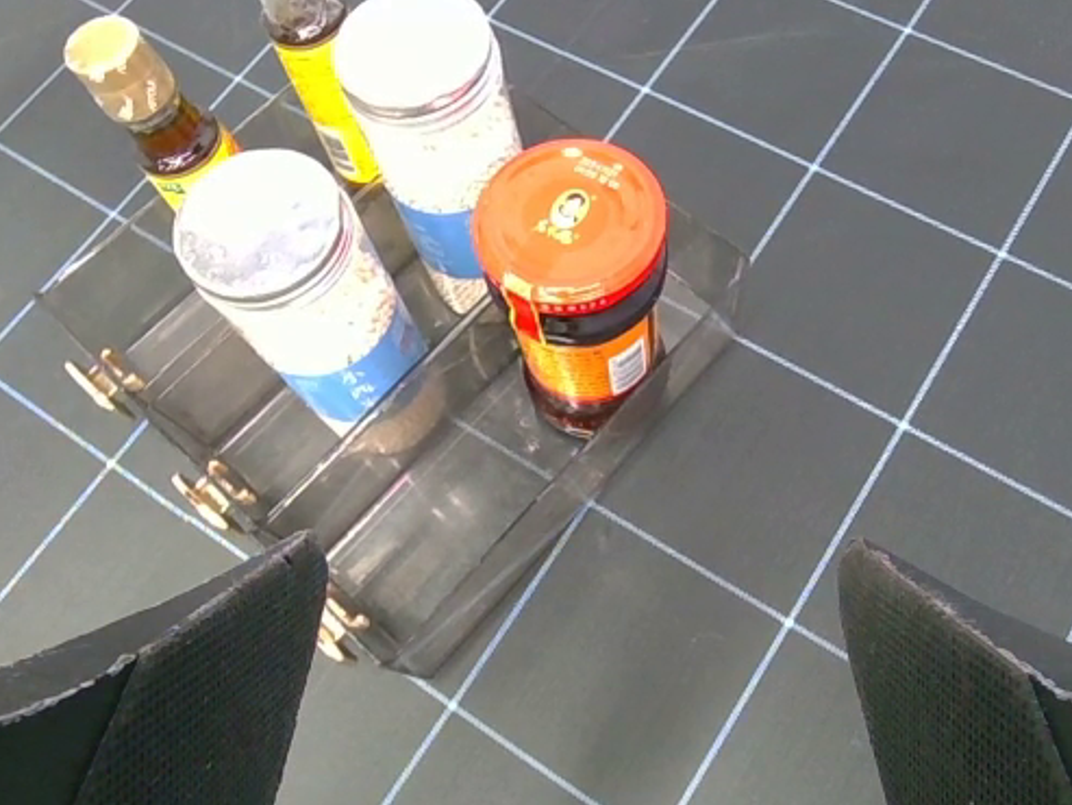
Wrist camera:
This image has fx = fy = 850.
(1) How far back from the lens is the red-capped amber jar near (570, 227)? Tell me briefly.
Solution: Looks like 28.3 cm.
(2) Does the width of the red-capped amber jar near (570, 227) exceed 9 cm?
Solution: No.
